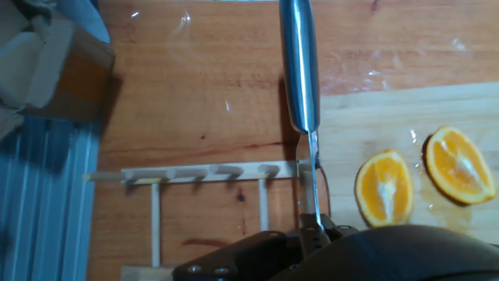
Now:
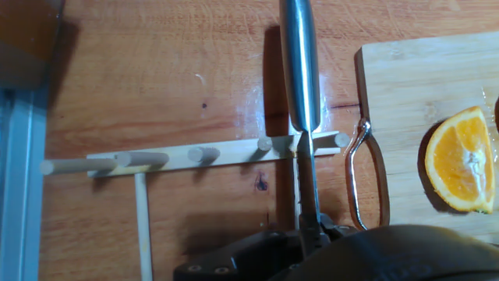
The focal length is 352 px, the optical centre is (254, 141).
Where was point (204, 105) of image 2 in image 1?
[203, 137]
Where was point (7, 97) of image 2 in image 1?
[75, 127]
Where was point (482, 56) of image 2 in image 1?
[412, 107]
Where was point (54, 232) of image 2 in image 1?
[99, 221]
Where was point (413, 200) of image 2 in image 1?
[349, 216]
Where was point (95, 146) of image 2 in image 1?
[129, 163]
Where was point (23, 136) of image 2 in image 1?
[84, 154]
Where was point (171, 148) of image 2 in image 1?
[178, 167]
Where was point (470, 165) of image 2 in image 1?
[382, 193]
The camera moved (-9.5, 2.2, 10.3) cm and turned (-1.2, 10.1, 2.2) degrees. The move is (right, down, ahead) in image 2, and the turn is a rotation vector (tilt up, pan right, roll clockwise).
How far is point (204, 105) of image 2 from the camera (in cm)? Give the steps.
Match in image 1: (203, 137)
Lens distortion: small
Corrected for the turn = (203, 137) rotated by (1.2, -10.1, -2.2) degrees = (137, 133)
Shift in x = 137 - 204 = -67 px
Pixels from centre = 137 - 254 = -117 px
Depth = (focal length · move right - pixels from centre · move ahead) / shift = (352 · (-9.5) - (-117) · 10.3) / (-67) = (-3344 - (-1205.1)) / (-67) = -2138.9 / (-67) = 31.9 cm
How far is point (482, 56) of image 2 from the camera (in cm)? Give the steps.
Match in image 1: (412, 107)
Lens distortion: small
Corrected for the turn = (412, 107) rotated by (1.2, -10.1, -2.2) degrees = (341, 97)
Shift in x = 341 - 482 = -141 px
Pixels from centre = 341 - 254 = 87 px
Depth = (focal length · move right - pixels from centre · move ahead) / shift = (352 · (-9.5) - 87 · 10.3) / (-141) = (-3344 - 896.1) / (-141) = -4240.1 / (-141) = 30.1 cm
